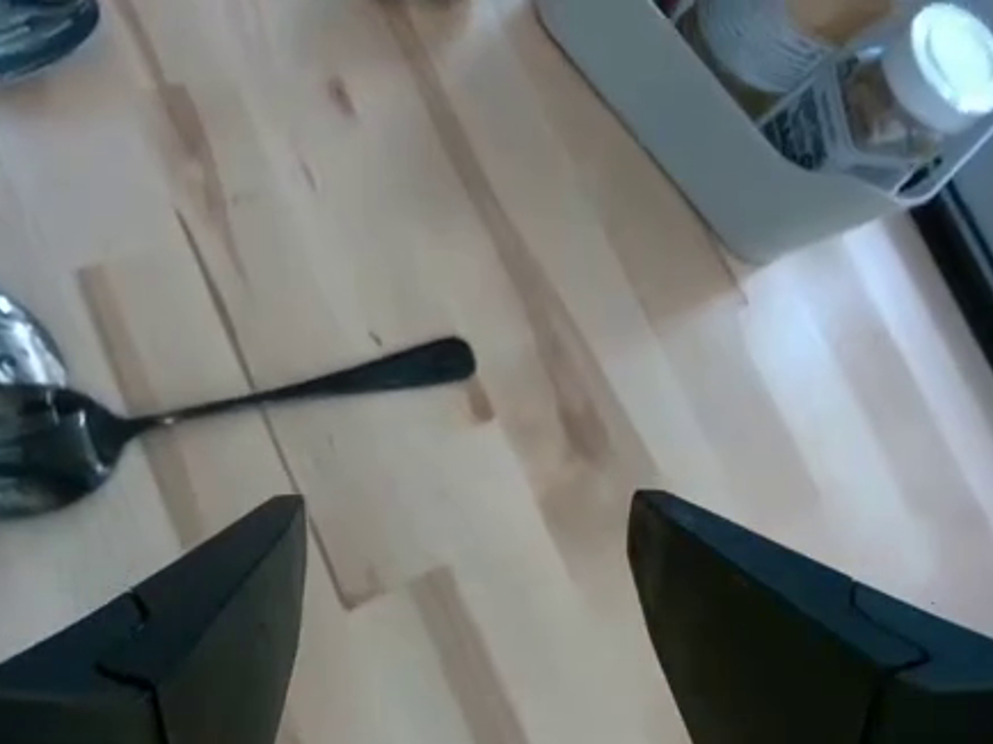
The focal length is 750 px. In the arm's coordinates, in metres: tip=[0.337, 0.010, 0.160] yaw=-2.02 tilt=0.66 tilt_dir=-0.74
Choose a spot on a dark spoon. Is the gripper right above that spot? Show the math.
Dark spoon: at (10, 454)
Where the gripper would land: (343, 580)
Error right in the picture ≈ -0.108 m
Error up in the picture ≈ 0.036 m
Picture right, in the arm's axes = (cos(yaw), sin(yaw)) = (cos(-2.02), sin(-2.02)) = (-0.434, -0.901)
Picture up, in the arm's axes = (-sin(yaw), cos(yaw)) = (0.901, -0.434)
Move = error right × picture right + error up × picture up = -0.108 × (-0.434, -0.901) + 0.036 × (0.901, -0.434) = (0.079, 0.082) m
Target = tip + move = (0.337, 0.010) + (0.079, 0.082) = (0.416, 0.092) m
Distance to move = √(0.079² + 0.082²) = 0.114 m
Lined up (within 0.02 m)? 0.114 ≥ 0.02, so no
